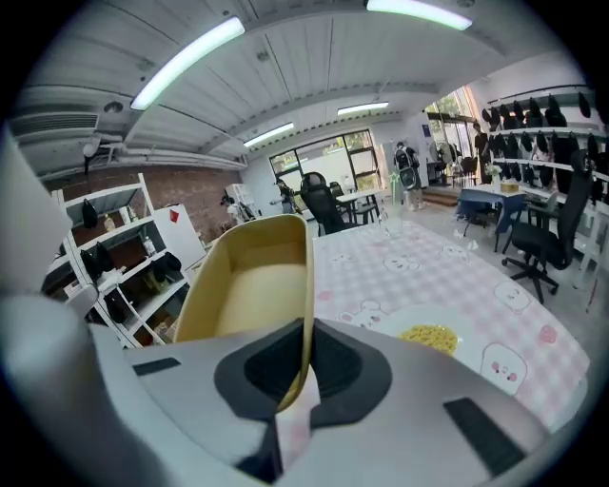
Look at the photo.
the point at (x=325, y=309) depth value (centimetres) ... 29.0
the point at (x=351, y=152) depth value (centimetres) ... 412.4
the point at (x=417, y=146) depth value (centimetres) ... 352.4
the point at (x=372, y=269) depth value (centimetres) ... 35.6
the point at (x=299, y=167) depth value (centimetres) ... 437.5
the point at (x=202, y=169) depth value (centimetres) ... 288.4
